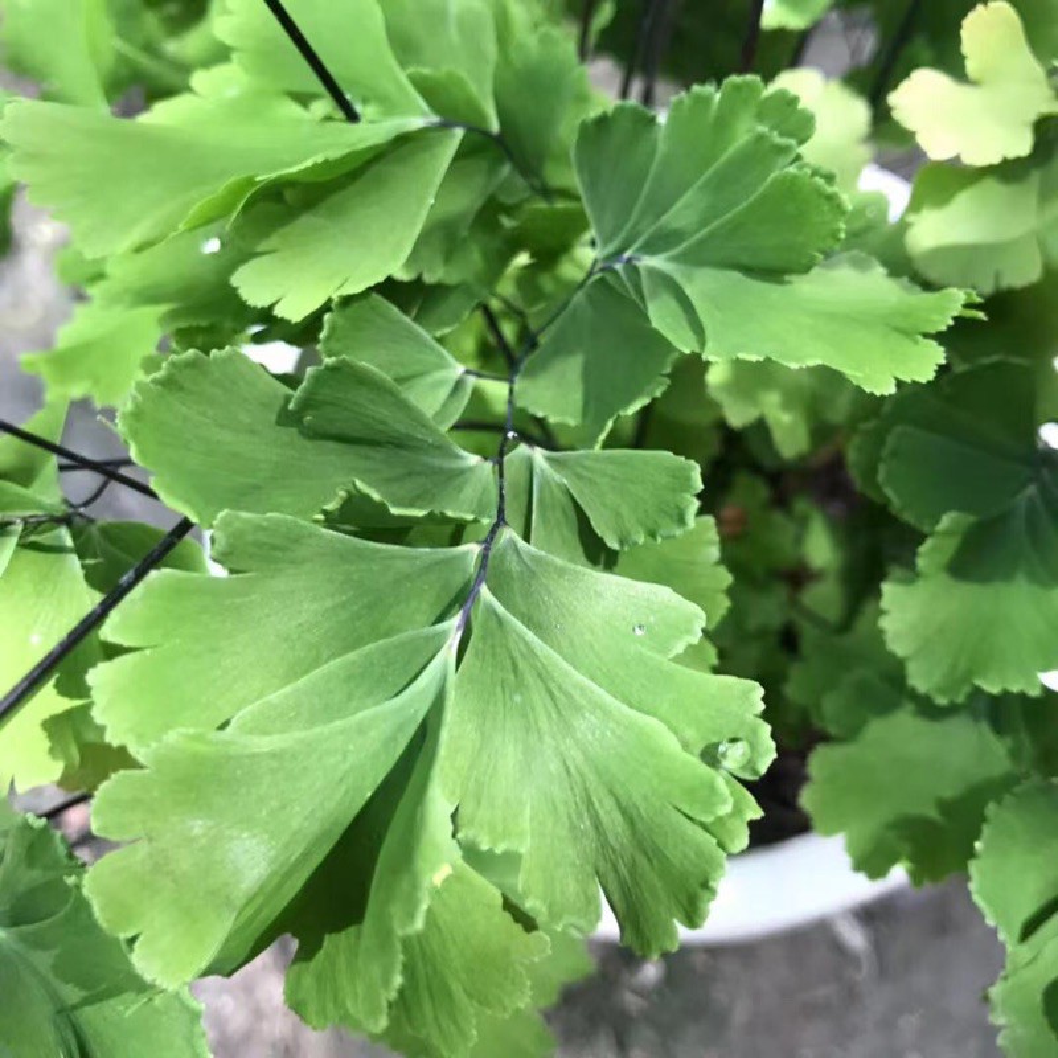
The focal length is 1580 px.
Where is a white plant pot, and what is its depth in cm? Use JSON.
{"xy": [802, 858], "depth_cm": 31.0}
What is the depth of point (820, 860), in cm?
31.1
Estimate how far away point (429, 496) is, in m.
0.220
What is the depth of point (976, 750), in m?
0.281
